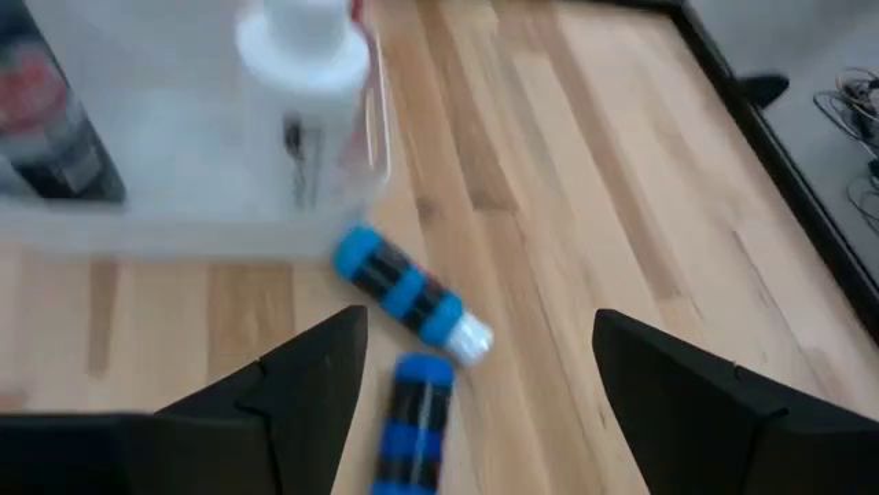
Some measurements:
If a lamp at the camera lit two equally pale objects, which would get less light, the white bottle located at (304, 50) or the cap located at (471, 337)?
The cap.
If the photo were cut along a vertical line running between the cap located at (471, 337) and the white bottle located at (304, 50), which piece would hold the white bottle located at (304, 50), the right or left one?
Left.
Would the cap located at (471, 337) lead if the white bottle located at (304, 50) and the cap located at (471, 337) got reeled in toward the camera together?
No.
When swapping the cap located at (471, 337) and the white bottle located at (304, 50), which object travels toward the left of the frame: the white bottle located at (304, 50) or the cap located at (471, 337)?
The cap.
